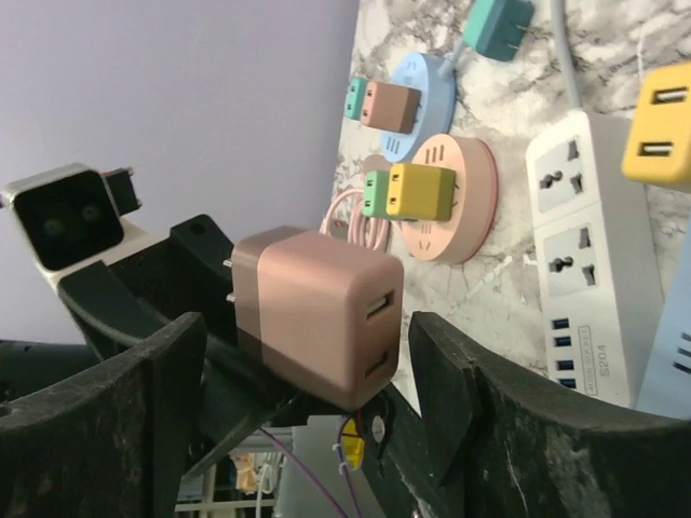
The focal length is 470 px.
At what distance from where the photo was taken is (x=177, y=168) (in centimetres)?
73.3

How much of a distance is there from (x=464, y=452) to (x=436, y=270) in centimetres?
35.2

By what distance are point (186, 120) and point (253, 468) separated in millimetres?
2095

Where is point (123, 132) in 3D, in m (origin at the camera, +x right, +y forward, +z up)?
(-0.338, 0.699, 0.193)

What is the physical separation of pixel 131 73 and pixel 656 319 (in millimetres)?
723

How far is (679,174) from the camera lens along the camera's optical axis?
156 mm

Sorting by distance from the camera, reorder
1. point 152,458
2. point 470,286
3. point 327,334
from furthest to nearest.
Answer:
point 470,286, point 327,334, point 152,458

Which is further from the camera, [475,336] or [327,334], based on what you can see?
[475,336]

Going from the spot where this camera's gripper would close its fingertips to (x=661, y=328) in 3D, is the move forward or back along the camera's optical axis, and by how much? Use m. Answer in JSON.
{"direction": "forward", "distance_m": 0.055}

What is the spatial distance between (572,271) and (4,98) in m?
0.759

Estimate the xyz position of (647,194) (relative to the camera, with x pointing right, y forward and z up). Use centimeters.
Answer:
(15.6, 24.5, 3.3)

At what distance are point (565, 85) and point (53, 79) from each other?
0.683 metres

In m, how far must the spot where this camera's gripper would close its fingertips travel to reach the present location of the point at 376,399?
0.399

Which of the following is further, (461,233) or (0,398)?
(461,233)

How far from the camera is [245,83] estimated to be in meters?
0.734

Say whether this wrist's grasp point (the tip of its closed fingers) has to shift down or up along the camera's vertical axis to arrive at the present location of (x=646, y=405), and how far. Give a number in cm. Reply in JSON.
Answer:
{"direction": "down", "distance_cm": 4.5}

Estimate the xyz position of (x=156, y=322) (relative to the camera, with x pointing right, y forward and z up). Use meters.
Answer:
(-0.073, 0.178, -0.024)

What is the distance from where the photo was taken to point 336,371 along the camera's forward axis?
120 millimetres

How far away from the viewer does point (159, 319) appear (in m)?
0.179

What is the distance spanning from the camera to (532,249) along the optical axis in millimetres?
322

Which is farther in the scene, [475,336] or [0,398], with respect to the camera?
[475,336]

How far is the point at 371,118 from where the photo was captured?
428 mm

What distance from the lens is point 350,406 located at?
12.4cm

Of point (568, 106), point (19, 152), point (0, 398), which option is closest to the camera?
point (0, 398)

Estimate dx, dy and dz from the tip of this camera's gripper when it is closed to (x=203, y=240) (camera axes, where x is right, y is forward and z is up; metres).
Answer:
(-0.056, 0.073, 0.028)

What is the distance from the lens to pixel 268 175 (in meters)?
0.777

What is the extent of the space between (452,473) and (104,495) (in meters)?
0.070
